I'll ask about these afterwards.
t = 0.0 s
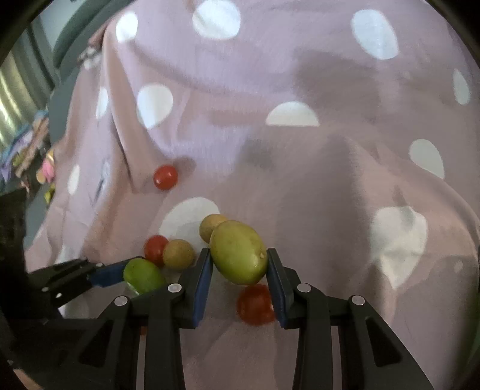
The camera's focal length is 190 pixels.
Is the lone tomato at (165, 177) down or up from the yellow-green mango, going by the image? Up.
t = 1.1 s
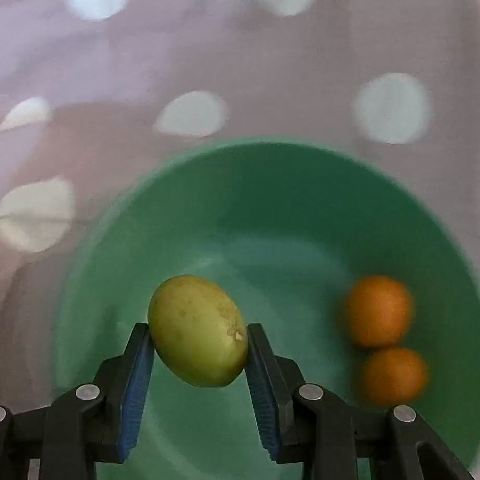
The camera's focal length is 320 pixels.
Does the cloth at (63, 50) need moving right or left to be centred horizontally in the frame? Right.
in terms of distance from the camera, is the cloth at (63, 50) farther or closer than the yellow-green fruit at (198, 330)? Farther.
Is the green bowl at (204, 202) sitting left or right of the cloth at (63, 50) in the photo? Right.
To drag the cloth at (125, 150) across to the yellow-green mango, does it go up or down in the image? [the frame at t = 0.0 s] Down.
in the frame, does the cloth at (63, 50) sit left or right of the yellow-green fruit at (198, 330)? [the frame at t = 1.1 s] Left.
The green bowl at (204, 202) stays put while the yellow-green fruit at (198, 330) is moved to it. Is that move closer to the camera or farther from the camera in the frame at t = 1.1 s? Farther.
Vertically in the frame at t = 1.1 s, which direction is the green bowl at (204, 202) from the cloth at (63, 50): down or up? Down.
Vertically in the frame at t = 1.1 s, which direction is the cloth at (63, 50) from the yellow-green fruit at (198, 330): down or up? Up.
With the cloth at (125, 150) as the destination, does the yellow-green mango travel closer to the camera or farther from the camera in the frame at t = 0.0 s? Farther.
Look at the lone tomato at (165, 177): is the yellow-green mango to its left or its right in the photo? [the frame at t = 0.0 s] Right.
